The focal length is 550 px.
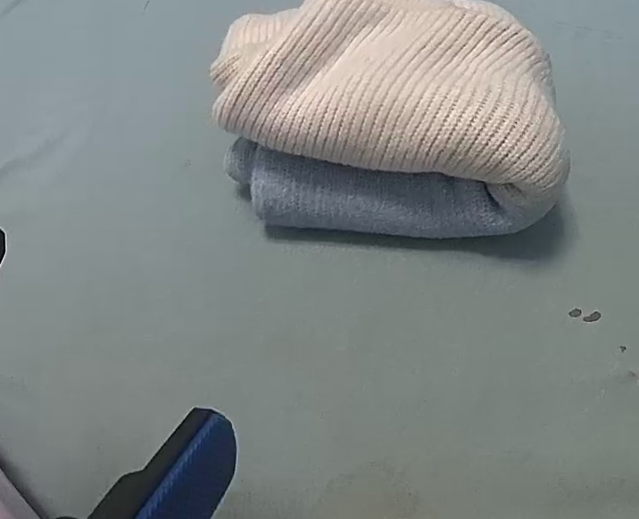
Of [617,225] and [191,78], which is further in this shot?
[191,78]

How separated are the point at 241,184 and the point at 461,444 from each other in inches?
12.59

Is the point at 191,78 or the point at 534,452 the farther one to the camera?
the point at 191,78

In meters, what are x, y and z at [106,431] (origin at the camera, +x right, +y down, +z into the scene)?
(-0.191, 0.143, 0.432)

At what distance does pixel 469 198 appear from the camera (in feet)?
1.464

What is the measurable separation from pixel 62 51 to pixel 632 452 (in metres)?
0.883

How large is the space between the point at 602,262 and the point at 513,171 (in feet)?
0.444

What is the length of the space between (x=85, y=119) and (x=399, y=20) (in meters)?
0.420

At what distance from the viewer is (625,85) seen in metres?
0.540

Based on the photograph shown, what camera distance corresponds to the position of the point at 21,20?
0.820m

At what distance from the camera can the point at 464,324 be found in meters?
0.436

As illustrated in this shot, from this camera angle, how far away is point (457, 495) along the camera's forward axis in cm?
37.2

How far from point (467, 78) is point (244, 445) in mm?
340

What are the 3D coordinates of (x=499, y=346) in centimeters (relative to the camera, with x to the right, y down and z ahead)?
(14.4, 7.1, 42.1)

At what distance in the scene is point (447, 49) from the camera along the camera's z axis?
0.421 meters

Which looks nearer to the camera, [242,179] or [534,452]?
[534,452]

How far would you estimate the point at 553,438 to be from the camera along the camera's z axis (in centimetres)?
37.8

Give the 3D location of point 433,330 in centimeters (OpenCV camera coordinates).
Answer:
(9.2, 5.8, 43.7)

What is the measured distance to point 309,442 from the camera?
0.410 meters

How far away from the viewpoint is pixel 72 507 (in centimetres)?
40.5

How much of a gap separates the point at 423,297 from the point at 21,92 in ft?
2.152
